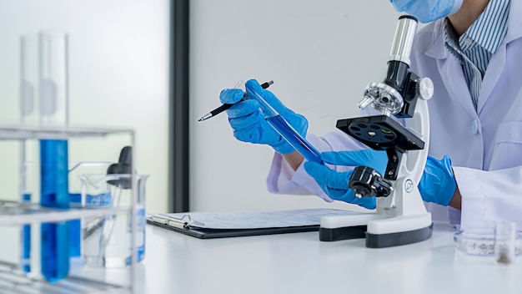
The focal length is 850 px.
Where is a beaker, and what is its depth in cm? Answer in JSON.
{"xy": [77, 197], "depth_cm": 70.2}
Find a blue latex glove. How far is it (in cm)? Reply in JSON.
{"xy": [255, 118], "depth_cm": 108.8}
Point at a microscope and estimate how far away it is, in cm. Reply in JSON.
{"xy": [399, 152], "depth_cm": 91.6}
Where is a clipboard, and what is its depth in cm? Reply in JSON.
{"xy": [242, 223], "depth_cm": 100.9}
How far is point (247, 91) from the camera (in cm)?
105.2
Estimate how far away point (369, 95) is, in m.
0.890
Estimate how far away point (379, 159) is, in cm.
103.8
